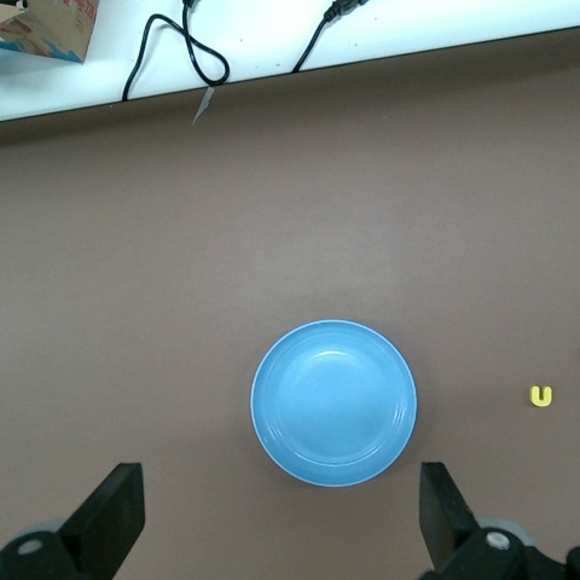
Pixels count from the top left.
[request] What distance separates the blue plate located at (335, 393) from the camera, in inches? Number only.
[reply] 22.7
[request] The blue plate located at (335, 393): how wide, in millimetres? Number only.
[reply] 197
